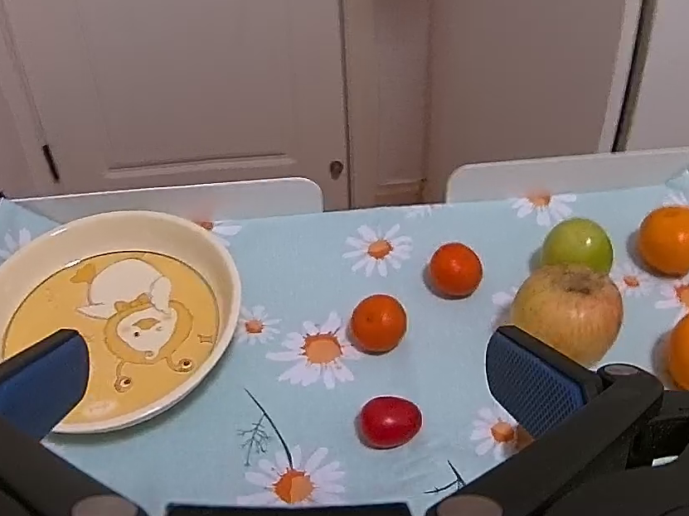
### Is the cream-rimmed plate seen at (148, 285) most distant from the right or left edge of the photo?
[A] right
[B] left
A

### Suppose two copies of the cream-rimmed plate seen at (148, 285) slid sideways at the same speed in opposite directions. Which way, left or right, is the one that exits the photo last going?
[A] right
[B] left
A

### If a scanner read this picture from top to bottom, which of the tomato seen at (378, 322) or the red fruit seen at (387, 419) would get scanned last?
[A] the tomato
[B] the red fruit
B

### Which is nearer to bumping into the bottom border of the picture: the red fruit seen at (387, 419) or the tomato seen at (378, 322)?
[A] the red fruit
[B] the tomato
A

